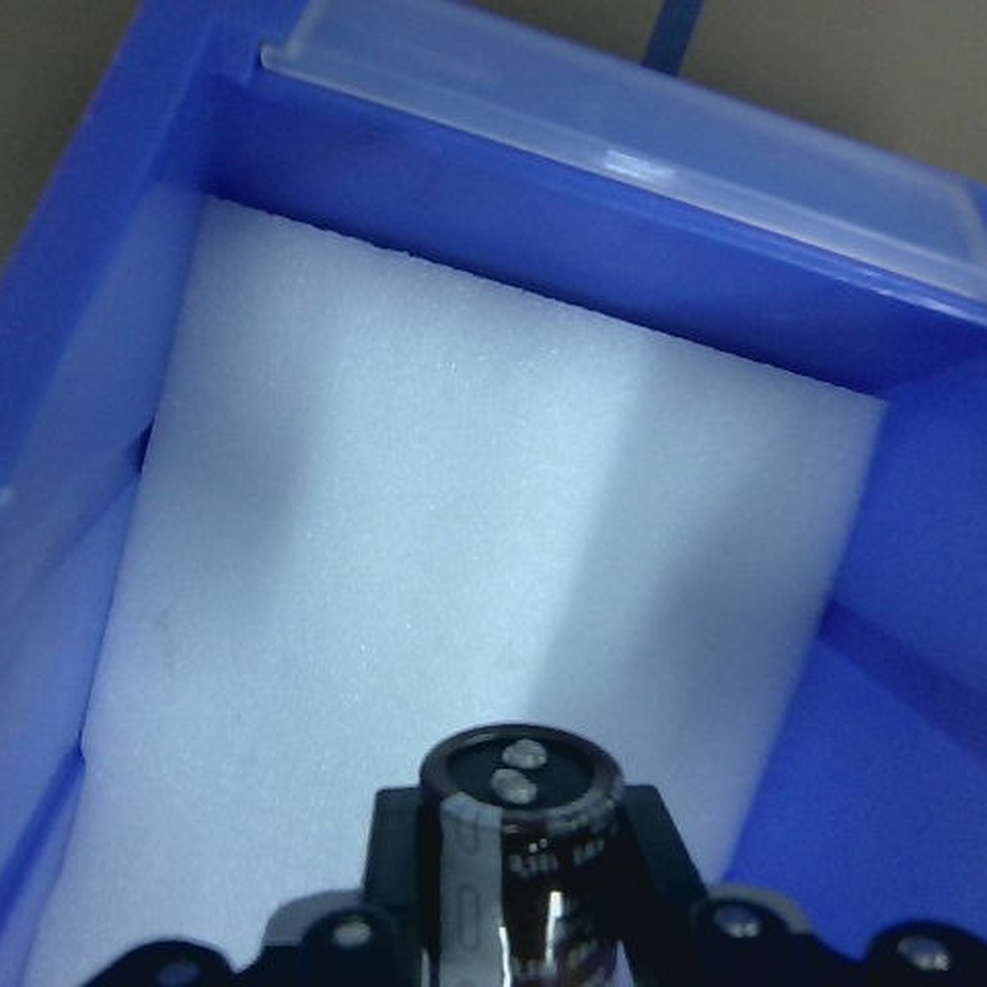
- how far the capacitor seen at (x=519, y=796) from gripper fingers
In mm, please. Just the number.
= 27
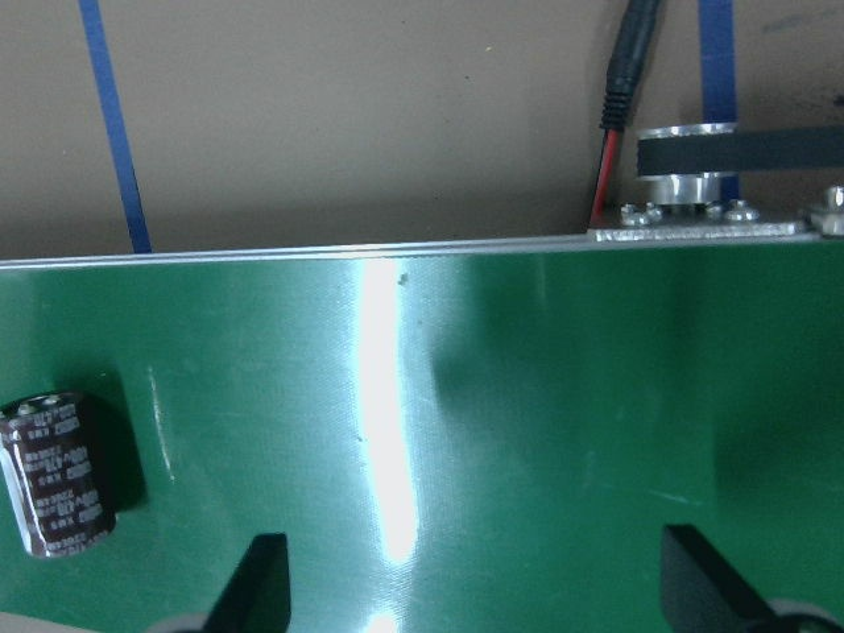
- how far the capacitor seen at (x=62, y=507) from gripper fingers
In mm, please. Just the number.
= 143
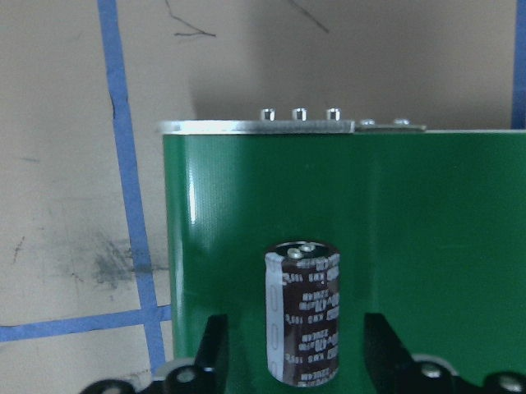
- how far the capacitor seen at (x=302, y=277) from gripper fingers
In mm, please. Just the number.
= 37
